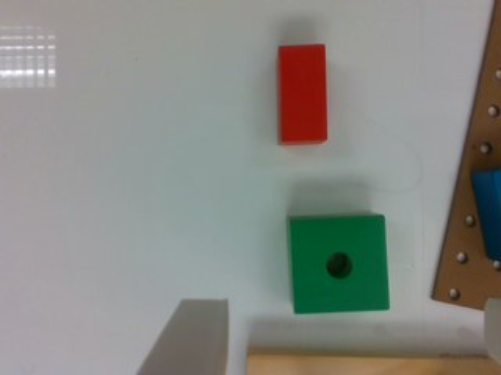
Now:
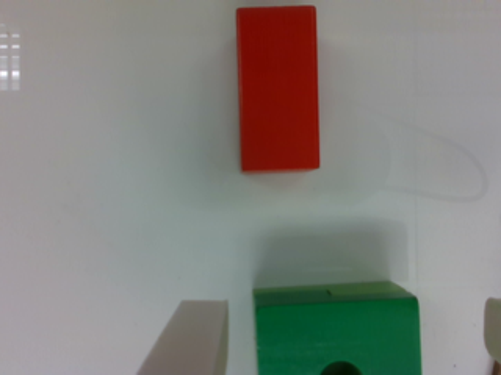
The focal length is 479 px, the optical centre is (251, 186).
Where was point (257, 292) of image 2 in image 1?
[289, 217]
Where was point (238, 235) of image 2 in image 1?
[277, 183]
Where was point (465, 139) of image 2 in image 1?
[419, 123]
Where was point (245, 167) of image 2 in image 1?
[281, 141]
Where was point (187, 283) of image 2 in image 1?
[245, 213]
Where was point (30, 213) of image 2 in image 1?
[151, 169]
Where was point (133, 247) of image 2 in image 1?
[213, 190]
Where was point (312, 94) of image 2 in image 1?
[322, 97]
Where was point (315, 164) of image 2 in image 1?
[324, 138]
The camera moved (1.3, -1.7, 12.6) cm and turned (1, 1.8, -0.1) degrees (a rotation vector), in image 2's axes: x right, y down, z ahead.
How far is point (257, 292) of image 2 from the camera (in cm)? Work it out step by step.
Match in image 1: (289, 217)
Lens distortion: small
With the camera's turn undone = (289, 217) rotated by (-1, -1.8, 0.1) degrees = (274, 225)
Disparity in y = 225 − 292 = -67 px
Pixels from centre = 225 − 186 = 39 px
Depth = (focal length × move down − pixels from centre × move ahead) ÷ disparity = (479 × (-1.7) − 39 × 12.6) ÷ (-67) = (-814.3 − 491.4) ÷ (-67) = -1305.7 ÷ (-67) = 19.5 cm
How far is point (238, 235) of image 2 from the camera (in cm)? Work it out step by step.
Match in image 1: (277, 183)
Lens distortion: small
With the camera's turn undone = (277, 183) rotated by (-1, -1.8, 0.1) degrees = (262, 191)
Disparity in y = 191 − 235 = -44 px
Pixels from centre = 191 − 186 = 5 px
Depth = (focal length × move down − pixels from centre × move ahead) ÷ disparity = (479 × (-1.7) − 5 × 12.6) ÷ (-44) = (-814.3 − 63) ÷ (-44) = -877.3 ÷ (-44) = 19.9 cm
